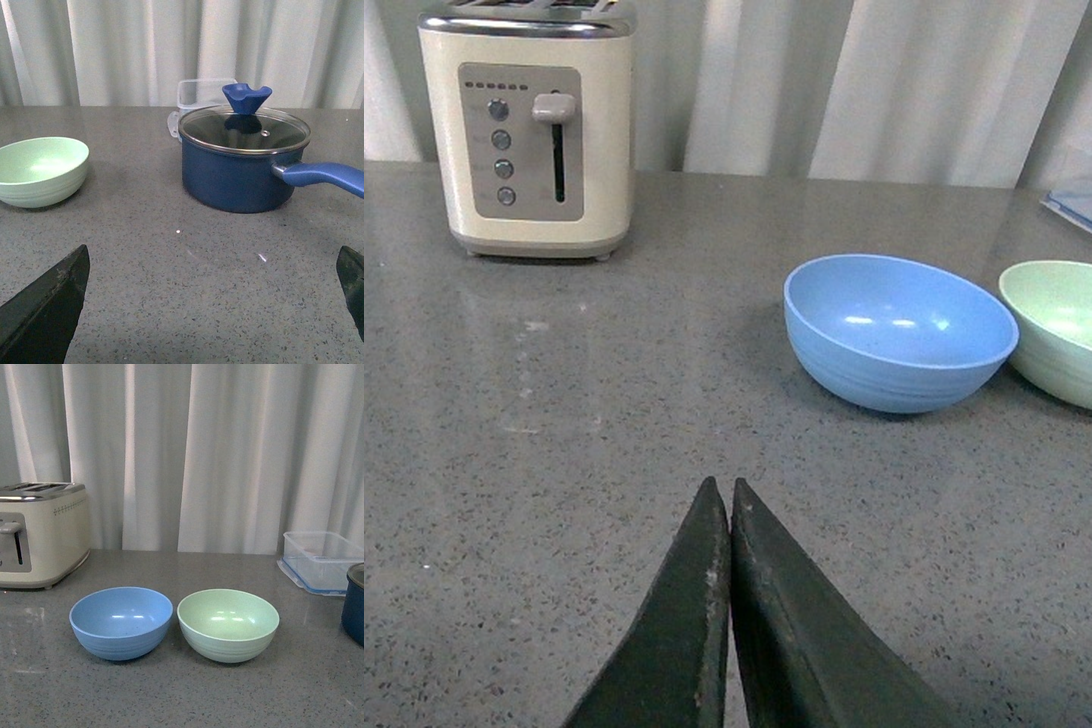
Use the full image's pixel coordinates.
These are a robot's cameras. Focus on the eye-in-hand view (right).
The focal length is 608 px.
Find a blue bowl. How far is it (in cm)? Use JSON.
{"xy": [901, 329], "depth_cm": 40.9}
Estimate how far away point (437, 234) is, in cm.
55.1
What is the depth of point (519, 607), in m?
0.24
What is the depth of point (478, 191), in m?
0.46
